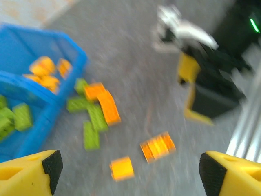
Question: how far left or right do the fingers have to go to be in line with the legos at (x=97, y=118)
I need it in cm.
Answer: left: 7.7

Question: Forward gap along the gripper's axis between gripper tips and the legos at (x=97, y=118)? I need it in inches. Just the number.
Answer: 9.5

